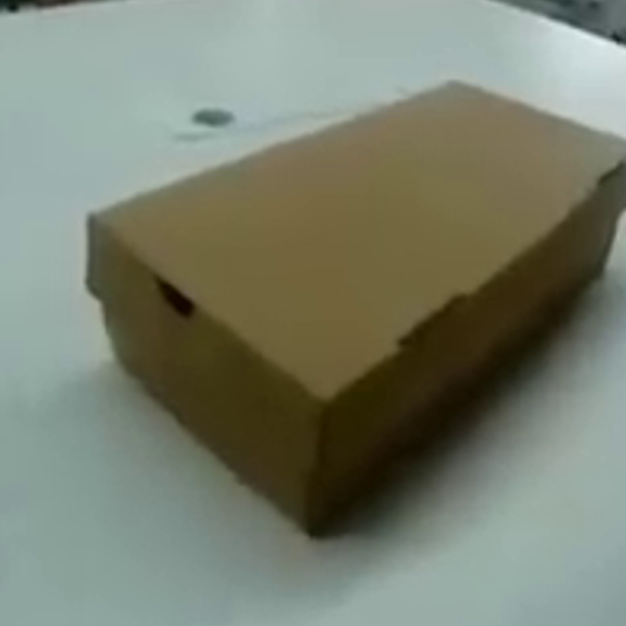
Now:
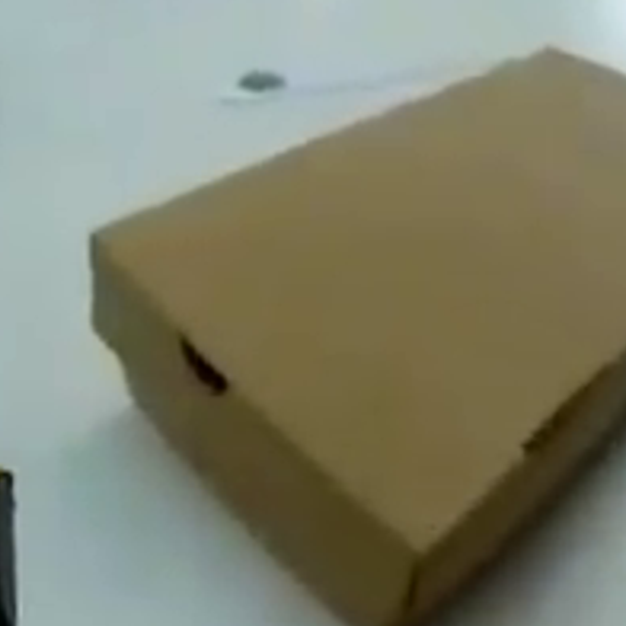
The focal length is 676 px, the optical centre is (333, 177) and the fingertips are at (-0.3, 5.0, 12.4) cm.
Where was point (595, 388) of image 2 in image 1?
[458, 309]
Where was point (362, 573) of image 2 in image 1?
[283, 445]
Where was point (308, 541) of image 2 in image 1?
[244, 437]
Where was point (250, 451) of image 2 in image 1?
[198, 356]
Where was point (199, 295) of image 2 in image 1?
[176, 251]
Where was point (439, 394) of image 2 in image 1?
[340, 310]
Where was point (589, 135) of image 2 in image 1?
[470, 147]
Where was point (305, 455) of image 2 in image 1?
[245, 346]
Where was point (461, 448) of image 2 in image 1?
[354, 340]
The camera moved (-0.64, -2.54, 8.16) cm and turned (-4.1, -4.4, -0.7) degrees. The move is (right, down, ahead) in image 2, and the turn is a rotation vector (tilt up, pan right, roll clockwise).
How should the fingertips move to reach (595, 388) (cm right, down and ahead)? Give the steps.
Match in image 1: (458, 309)
Lens distortion: too large to triangulate
Depth by eye ≈ 17.5 cm
Right of the camera ≈ 7.4 cm
Down from the camera ≈ 6.0 cm
Offset = (right, down, depth) − fingertips = (7.4, 6.0, 17.5) − (-0.3, 5.0, 12.4) = (7.7, 1.0, 5.1) cm
Is that point where the fingertips would close? no
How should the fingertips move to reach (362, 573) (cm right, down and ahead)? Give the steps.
Match in image 1: (283, 445)
Lens distortion: too large to triangulate
Depth by eye ≈ 15.5 cm
Right of the camera ≈ 0.8 cm
Down from the camera ≈ 10.4 cm
Offset = (right, down, depth) − fingertips = (0.8, 10.4, 15.5) − (-0.3, 5.0, 12.4) = (1.1, 5.4, 3.1) cm
Is that point where the fingertips would close? no
